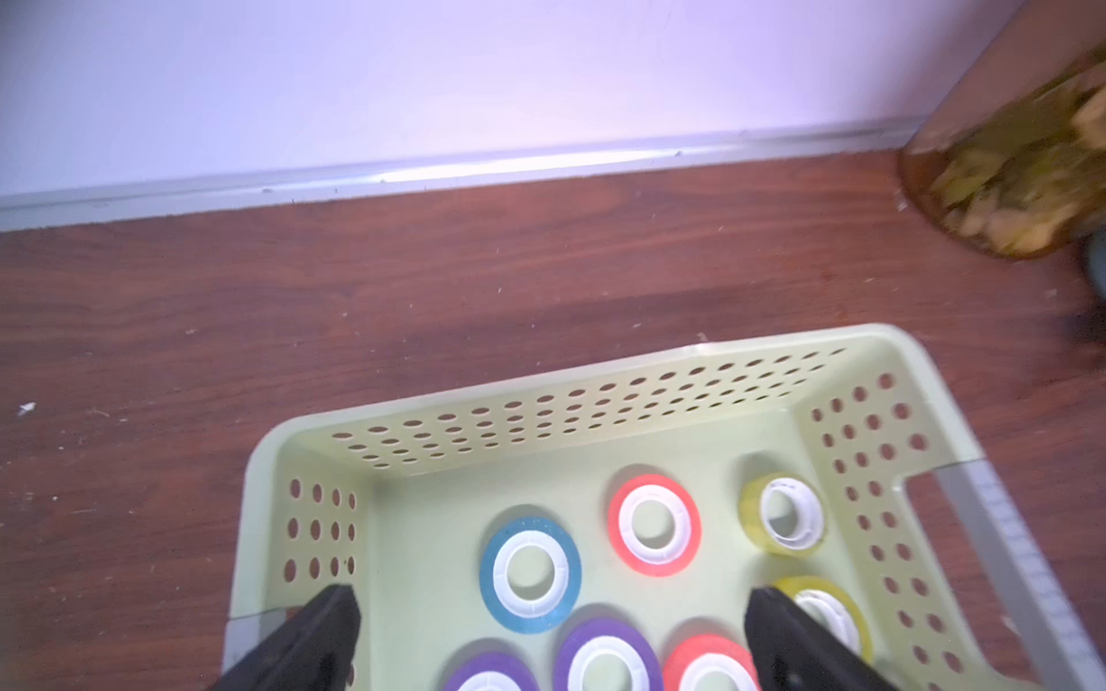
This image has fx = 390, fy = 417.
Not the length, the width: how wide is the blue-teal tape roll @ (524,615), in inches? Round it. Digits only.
2

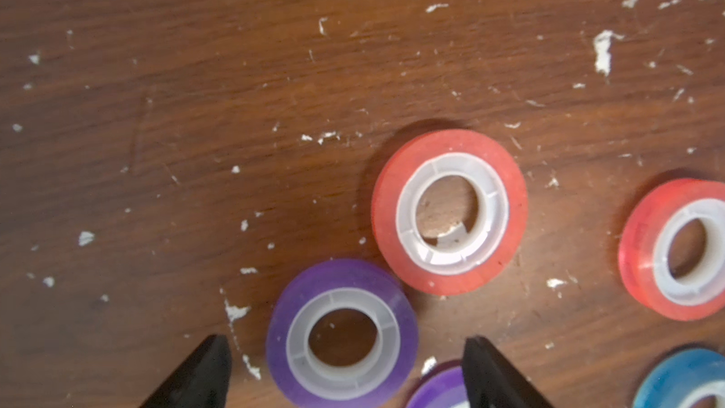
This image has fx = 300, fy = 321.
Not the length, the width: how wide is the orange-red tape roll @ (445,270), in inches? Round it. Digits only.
2

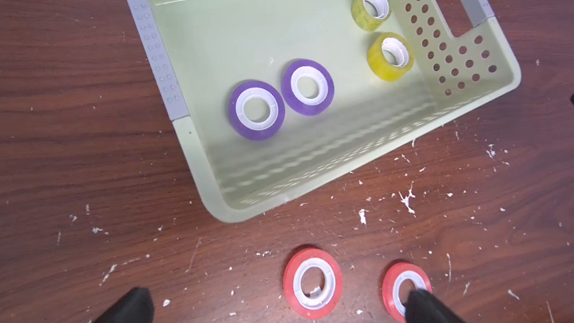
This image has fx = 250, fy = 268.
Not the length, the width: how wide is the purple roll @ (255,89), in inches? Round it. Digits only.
2

